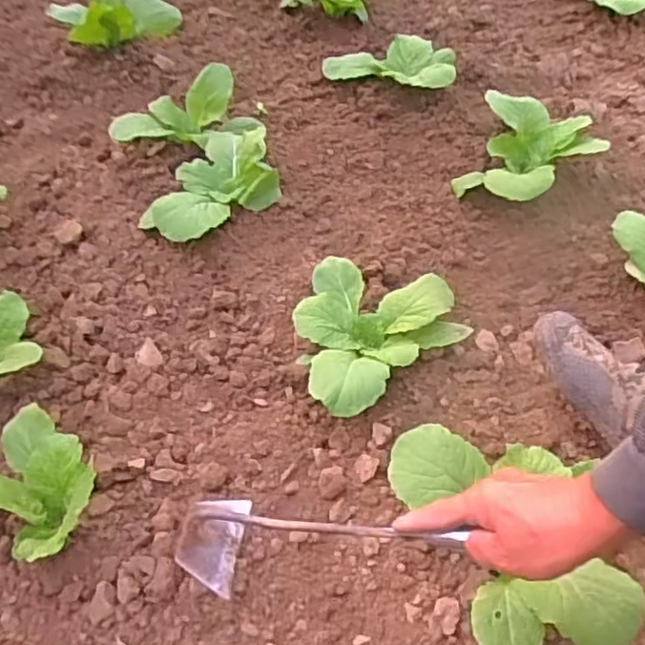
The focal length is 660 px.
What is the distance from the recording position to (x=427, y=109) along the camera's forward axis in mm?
1045

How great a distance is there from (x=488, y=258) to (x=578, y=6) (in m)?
0.689

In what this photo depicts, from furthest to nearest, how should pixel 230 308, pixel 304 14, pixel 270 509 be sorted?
1. pixel 304 14
2. pixel 230 308
3. pixel 270 509

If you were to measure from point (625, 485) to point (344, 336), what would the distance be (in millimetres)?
395

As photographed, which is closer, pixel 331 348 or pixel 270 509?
pixel 270 509

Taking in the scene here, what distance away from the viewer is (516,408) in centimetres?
72.0

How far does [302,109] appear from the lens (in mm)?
1061

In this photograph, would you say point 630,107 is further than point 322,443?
Yes

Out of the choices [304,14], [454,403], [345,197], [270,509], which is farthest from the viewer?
[304,14]

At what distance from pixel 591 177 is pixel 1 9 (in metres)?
1.106

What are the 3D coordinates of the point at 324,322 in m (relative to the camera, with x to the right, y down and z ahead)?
(0.003, 0.001, 0.752)

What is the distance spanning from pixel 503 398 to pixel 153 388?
1.274ft

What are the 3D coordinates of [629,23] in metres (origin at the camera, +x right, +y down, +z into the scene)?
(0.546, -0.533, 1.168)

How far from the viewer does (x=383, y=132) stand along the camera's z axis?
1026 mm

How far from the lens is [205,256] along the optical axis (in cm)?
86.7

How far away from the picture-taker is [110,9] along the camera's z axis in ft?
3.444

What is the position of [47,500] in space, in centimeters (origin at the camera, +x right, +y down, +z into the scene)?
(-27.0, 17.4, 64.3)

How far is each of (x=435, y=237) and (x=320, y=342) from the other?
261 millimetres

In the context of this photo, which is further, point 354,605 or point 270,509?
point 270,509

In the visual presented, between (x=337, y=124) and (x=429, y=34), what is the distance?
35.0 cm

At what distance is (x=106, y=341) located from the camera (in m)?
0.783

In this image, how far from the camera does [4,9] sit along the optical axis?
48.79 inches

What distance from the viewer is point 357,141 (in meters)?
1.011
